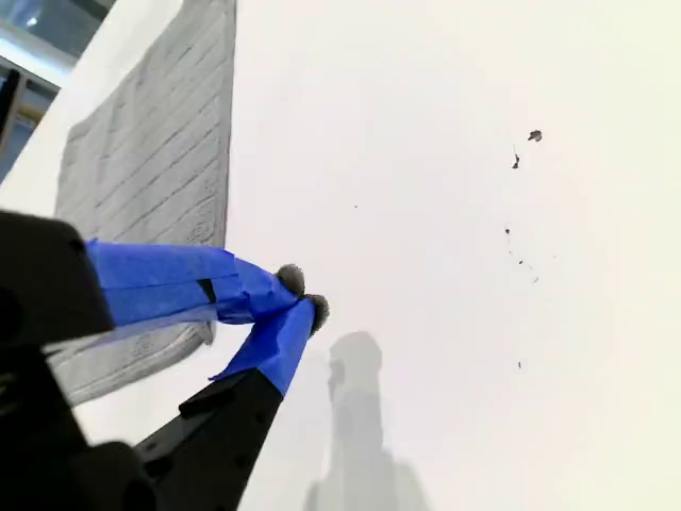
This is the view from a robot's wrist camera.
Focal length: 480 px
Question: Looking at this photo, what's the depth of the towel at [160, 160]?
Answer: Approximately 29.0 centimetres.

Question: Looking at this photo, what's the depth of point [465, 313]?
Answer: Approximately 13.3 centimetres.

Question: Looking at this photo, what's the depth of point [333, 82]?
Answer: Approximately 20.6 centimetres.

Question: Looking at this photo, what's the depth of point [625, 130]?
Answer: Approximately 11.9 centimetres.

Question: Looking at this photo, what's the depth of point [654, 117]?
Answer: Approximately 11.5 centimetres.

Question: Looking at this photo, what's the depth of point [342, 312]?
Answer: Approximately 16.3 centimetres.

